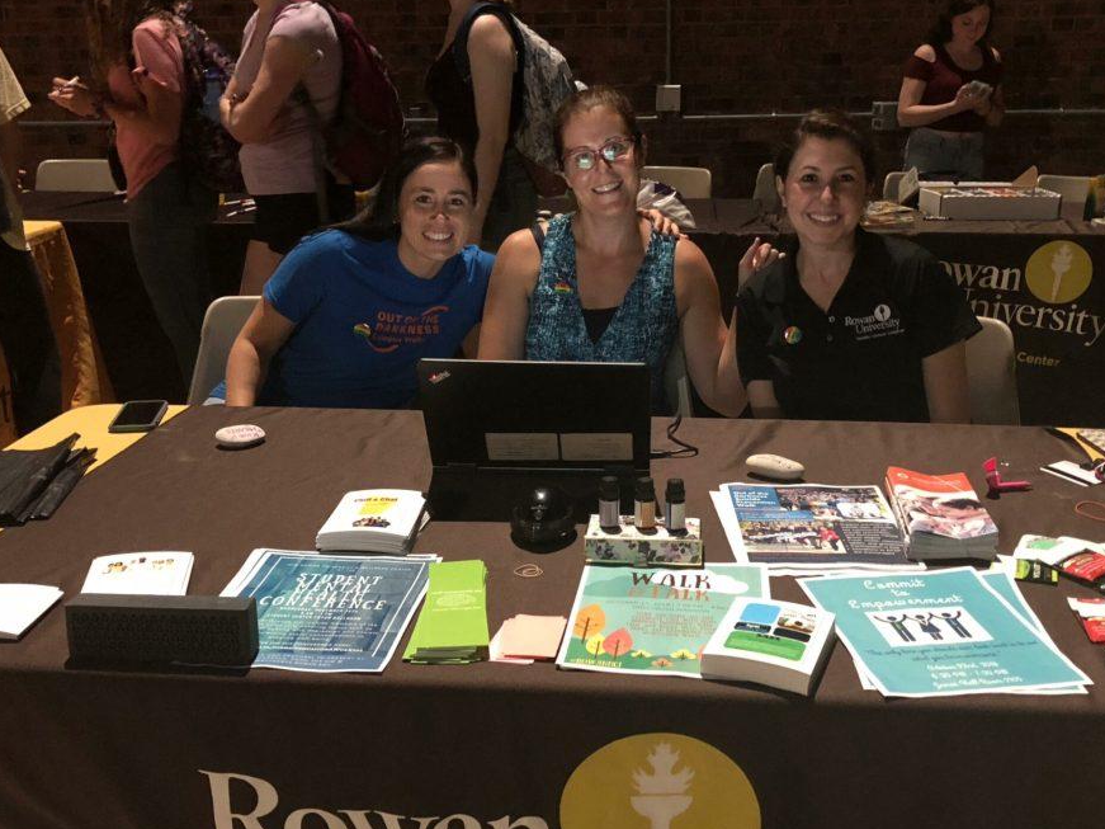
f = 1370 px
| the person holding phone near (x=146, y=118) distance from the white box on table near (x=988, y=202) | 226 cm |
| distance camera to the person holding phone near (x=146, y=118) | 335 cm |
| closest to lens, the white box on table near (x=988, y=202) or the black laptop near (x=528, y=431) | The black laptop |
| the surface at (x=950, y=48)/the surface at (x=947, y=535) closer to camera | The surface at (x=947, y=535) |
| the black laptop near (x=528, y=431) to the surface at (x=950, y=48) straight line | 338 cm |
